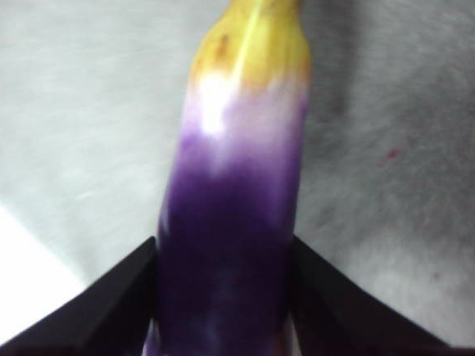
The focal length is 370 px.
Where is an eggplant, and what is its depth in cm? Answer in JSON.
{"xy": [233, 208], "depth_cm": 8.5}
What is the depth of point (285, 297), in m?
0.097
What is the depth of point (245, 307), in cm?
8.6
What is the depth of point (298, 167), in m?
0.094
